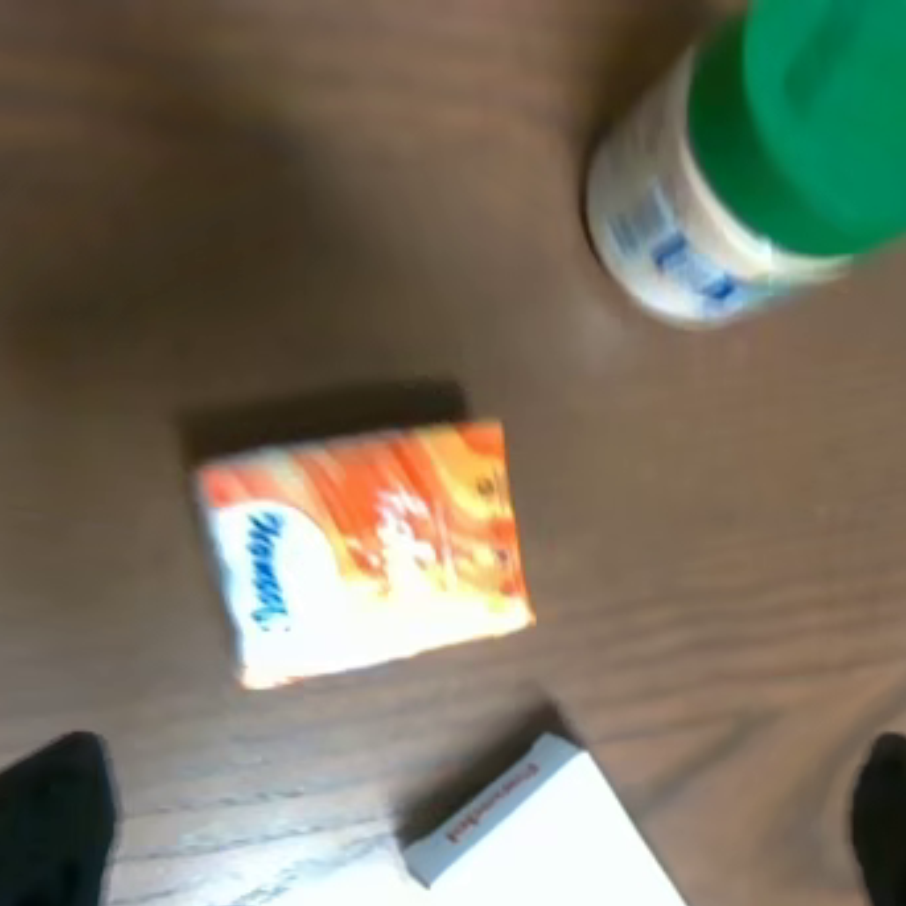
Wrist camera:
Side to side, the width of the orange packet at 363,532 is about 69mm.
